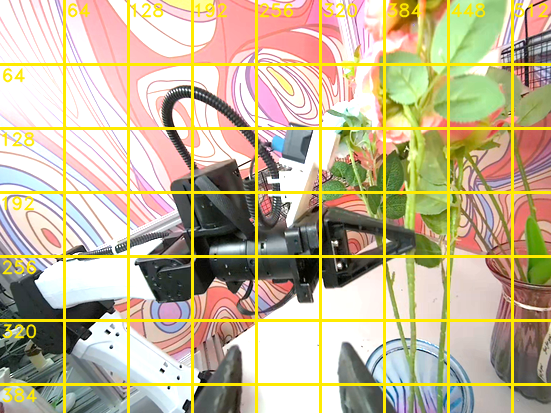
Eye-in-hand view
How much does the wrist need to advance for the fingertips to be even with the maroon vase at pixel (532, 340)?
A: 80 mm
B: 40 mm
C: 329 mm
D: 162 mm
D: 162 mm
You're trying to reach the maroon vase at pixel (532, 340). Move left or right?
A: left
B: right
B: right
